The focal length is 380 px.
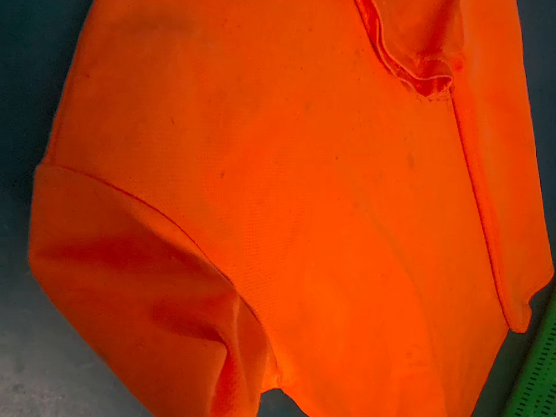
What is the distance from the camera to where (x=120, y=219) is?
0.13 m

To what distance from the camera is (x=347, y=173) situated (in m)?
0.26

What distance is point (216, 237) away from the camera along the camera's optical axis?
18.4 cm

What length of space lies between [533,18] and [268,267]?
377 mm

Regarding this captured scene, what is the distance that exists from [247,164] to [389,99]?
13.0cm

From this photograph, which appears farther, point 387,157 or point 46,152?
point 387,157

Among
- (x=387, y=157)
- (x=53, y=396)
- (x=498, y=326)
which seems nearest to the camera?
(x=53, y=396)

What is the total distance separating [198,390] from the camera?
0.315ft

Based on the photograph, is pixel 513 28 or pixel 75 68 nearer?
pixel 75 68

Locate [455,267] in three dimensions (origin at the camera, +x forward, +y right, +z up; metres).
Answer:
(0.399, 0.162, -0.054)

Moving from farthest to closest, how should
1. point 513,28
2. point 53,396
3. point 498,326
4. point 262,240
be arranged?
point 498,326, point 513,28, point 262,240, point 53,396

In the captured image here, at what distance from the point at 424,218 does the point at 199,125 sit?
0.758 feet

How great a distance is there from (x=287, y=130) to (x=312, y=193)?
0.04 m

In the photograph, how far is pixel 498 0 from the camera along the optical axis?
340mm

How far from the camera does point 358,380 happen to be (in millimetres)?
304

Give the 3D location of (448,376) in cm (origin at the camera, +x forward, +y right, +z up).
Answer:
(42.7, 17.1, -16.6)

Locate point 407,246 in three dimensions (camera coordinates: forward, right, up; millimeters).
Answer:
(328, 98, -30)

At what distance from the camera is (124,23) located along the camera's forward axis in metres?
0.14

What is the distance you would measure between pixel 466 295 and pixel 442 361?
68 millimetres

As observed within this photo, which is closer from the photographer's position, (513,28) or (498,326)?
(513,28)

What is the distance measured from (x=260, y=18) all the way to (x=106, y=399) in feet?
0.61

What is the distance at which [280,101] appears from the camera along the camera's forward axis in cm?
20.8

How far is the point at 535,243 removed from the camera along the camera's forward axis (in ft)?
1.64
